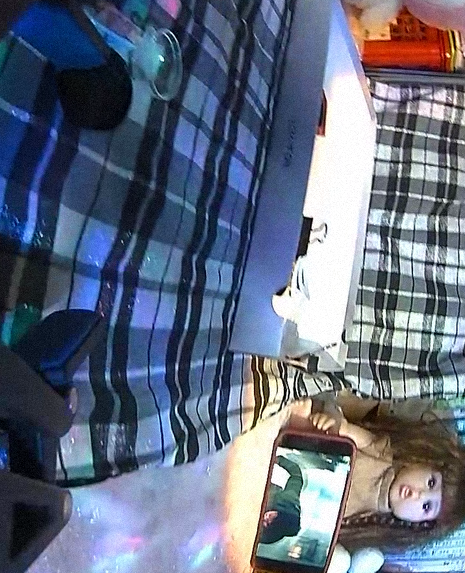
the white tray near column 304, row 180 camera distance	323 millimetres
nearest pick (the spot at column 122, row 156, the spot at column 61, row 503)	the spot at column 61, row 503
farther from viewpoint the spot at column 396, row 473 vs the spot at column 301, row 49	the spot at column 396, row 473
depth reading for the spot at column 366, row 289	539 millimetres
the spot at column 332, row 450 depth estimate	448 millimetres
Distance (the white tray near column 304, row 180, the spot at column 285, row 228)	37 millimetres
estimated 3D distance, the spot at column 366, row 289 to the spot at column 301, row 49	288 millimetres
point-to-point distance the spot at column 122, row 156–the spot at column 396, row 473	455 millimetres
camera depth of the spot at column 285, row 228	321 millimetres
